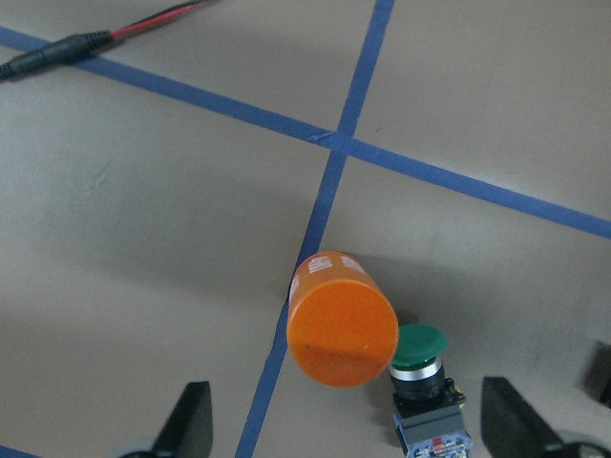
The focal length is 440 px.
Is the gripper located right or left of the green button in the camera view?
Left.
Does the orange cylinder lie more than 4 cm away from the gripper's fingertips in a direct line?
No.
